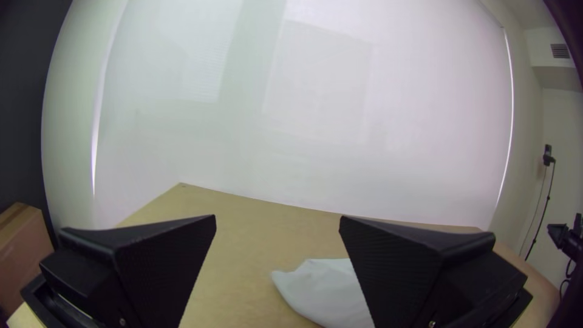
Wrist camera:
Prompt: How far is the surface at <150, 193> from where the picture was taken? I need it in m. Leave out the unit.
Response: 0.571

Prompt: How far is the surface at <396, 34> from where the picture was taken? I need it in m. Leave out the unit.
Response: 0.494

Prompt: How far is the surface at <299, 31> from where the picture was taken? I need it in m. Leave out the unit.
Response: 0.499

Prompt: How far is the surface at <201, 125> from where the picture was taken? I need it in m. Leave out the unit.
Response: 0.541

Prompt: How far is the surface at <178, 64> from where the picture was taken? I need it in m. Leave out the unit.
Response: 0.508

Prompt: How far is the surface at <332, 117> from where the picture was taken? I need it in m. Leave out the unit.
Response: 0.545

